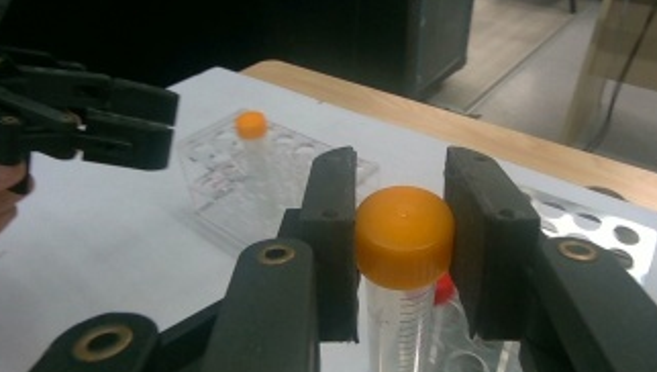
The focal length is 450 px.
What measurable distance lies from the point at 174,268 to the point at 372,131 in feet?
0.876

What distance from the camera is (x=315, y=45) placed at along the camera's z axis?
5.145 feet

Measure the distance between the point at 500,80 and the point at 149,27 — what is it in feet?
5.562

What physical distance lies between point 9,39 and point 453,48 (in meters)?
1.652

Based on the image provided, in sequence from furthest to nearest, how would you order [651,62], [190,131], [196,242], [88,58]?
[651,62]
[88,58]
[190,131]
[196,242]

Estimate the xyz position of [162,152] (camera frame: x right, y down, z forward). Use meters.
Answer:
(-0.085, -0.017, 0.238)

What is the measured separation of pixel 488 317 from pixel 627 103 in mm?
2331

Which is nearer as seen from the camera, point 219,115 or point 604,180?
point 604,180

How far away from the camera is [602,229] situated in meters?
0.271

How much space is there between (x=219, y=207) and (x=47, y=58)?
0.614ft

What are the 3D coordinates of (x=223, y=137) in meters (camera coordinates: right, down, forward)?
(-0.090, -0.041, 0.394)

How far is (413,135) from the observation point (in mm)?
510

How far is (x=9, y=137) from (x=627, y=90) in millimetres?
2445

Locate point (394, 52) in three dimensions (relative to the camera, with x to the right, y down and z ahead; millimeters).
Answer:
(244, -487, 1605)

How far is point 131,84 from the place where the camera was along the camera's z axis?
290 mm

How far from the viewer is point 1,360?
315 mm

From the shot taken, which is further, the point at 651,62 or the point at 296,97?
the point at 651,62

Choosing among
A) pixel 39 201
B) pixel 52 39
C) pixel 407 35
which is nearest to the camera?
pixel 39 201

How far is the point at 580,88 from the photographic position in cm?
148.6

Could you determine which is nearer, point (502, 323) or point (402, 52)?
point (502, 323)

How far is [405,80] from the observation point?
1664 millimetres

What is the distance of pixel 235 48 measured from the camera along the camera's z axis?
146.5 centimetres

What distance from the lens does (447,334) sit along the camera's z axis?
0.729ft
